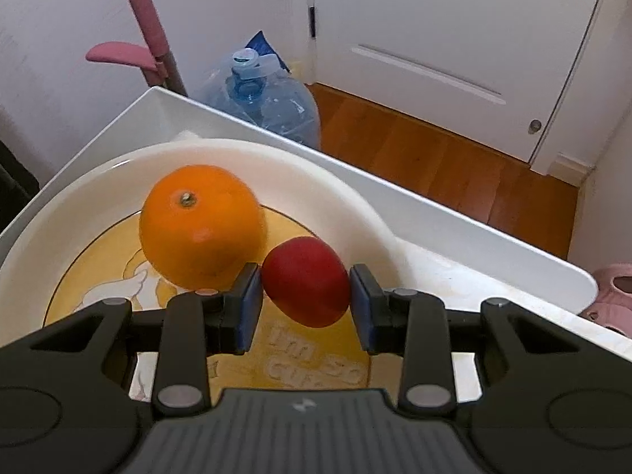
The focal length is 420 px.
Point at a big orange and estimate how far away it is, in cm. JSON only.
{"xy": [200, 217], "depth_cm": 17.5}
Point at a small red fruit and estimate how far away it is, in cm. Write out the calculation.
Location: (304, 276)
Edges: (275, 246), (340, 316)
Apparent size = √((340 - 275)² + (316 - 246)²) = 96 px
Physical size ≈ 3.2 cm
Depth = focal length × physical size / apparent size = 420 × 3.2 / 96 = 14.0 cm
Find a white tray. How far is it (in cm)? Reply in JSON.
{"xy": [461, 261], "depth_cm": 20.0}
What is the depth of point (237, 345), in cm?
9.5
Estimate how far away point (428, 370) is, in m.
0.065
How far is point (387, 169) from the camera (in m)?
1.241
